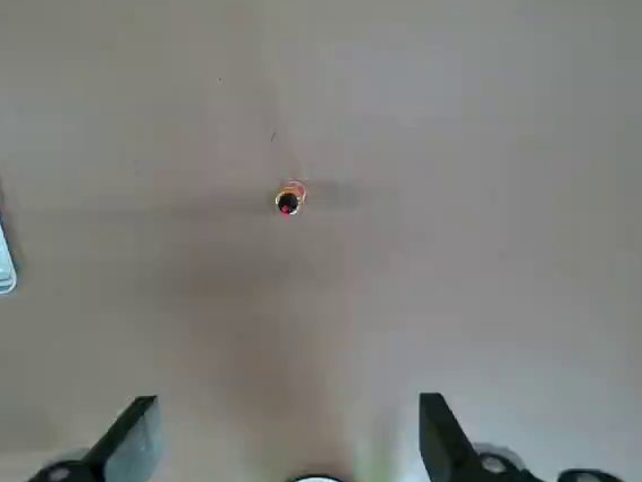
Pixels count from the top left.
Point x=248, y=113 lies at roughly 0.587 m from the camera.
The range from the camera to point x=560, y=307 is 0.639 m.
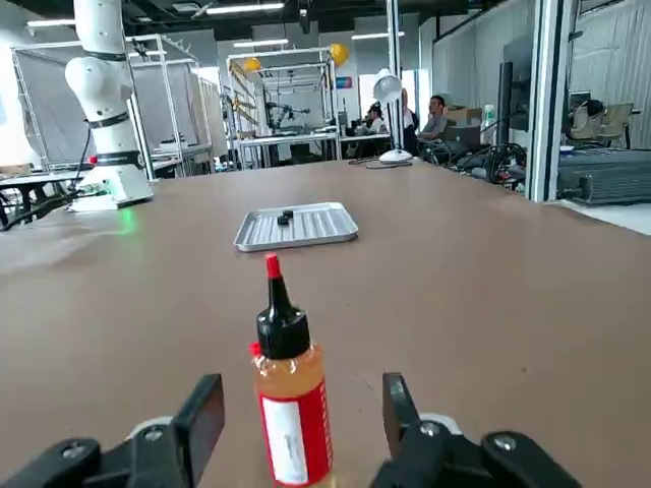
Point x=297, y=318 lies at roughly 0.166 m from the camera.
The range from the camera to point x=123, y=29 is 1.080 m.
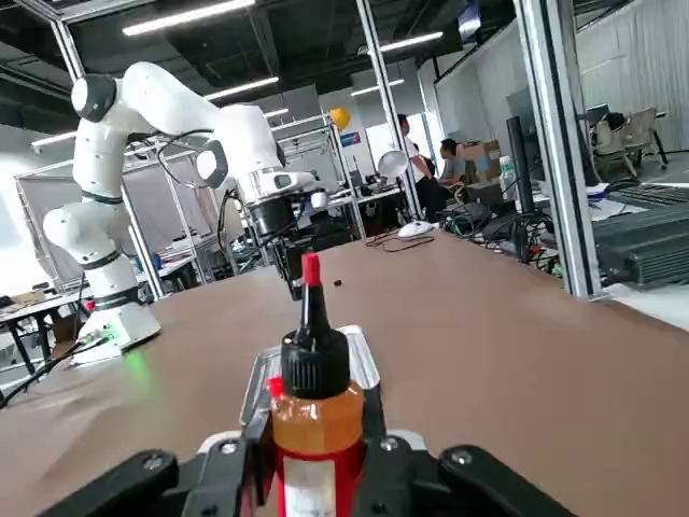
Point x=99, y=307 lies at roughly 1.086 m from the camera.
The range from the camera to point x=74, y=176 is 1.033 m.
